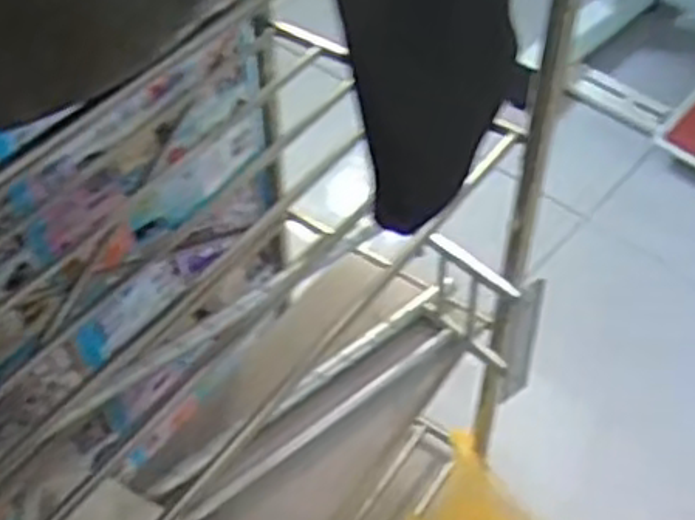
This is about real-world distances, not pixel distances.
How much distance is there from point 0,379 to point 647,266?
106.7 centimetres

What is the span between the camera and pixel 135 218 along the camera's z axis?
0.983 metres

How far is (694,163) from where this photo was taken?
1720 millimetres

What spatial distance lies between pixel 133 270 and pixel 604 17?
1413mm

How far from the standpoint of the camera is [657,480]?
130.7 centimetres

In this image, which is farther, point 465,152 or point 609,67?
point 609,67

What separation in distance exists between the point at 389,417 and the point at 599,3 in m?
1.344

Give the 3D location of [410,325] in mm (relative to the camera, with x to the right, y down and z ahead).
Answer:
(67, 68, 1020)

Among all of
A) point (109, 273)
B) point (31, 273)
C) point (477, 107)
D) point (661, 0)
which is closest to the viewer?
point (477, 107)

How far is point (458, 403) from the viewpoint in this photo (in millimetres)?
1286

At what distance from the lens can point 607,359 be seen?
1.485 meters

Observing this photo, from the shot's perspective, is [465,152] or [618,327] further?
[618,327]

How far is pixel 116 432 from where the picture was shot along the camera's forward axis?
111.1cm

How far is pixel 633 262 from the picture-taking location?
1.596m

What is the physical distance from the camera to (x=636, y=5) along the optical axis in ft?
6.789

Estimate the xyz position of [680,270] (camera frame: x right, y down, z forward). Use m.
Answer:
(0.550, 0.015, 1.581)

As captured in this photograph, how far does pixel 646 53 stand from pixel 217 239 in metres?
1.242

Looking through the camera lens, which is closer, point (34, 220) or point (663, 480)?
point (34, 220)

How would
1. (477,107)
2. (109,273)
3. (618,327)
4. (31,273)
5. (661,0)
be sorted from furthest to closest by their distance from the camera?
1. (661,0)
2. (618,327)
3. (109,273)
4. (31,273)
5. (477,107)

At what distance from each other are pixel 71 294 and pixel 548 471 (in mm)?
733

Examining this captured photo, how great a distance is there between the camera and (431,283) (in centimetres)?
104.5

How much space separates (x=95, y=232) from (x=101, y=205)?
3.3cm

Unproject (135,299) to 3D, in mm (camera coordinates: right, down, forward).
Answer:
(-229, 41, 1042)
